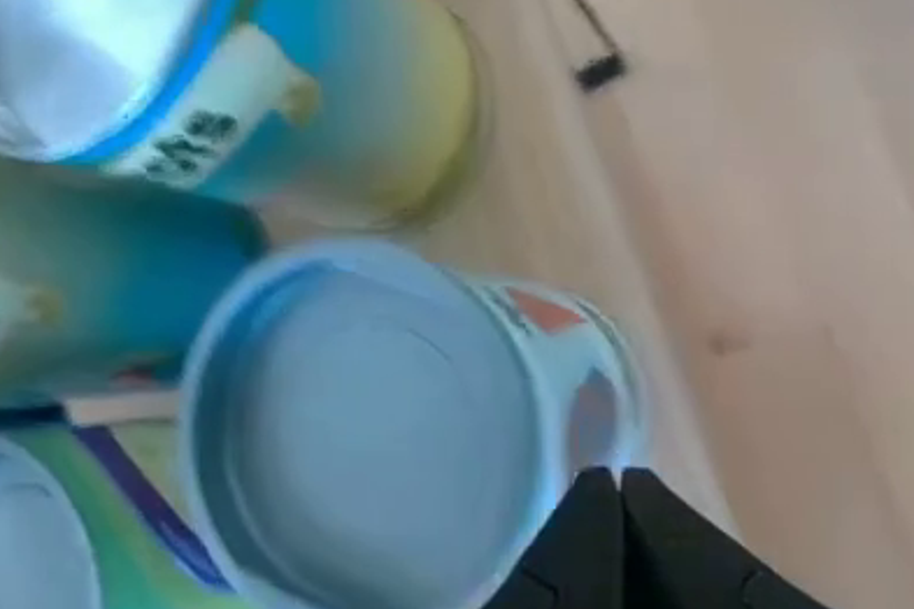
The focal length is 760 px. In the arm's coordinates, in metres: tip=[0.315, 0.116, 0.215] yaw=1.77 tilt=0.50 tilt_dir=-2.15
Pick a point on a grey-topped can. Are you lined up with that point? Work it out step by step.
Grey-topped can: pixel (370, 454)
Going straight down, the gripper lands at: (781, 403)
Error right in the image ≈ -0.044 m
Error up in the image ≈ 0.004 m
Image right, in the arm's axes = (cos(yaw), sin(yaw)) = (cos(1.77), sin(1.77)) = (-0.198, 0.980)
Image up, in the arm's axes = (-sin(yaw), cos(yaw)) = (-0.980, -0.198)
Move = error right · image right + error up · image up = -0.044 · (-0.198, 0.980) + 0.004 · (-0.980, -0.198) = (0.005, -0.044) m
Goal = tip + move = (0.315, 0.116) + (0.005, -0.044) = (0.320, 0.072) m
Distance to move = √(0.005² + (-0.044)²) = 0.044 m
Lined up (within 0.02 m)? 0.044 ≥ 0.02, so no
